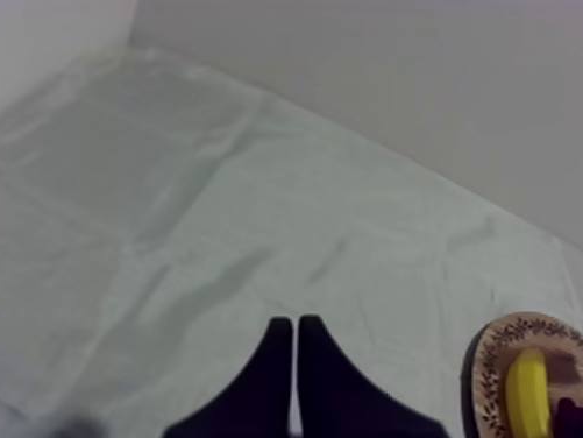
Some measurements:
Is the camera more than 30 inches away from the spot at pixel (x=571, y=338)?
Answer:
nope
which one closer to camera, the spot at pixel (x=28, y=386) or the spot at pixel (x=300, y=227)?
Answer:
the spot at pixel (x=28, y=386)
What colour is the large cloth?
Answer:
Pale grey or white
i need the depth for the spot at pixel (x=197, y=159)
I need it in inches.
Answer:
19.4 inches
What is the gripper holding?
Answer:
Nothing
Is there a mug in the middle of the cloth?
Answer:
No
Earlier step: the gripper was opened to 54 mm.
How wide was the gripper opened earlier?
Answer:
54 mm
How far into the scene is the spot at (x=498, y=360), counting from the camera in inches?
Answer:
15.4 inches
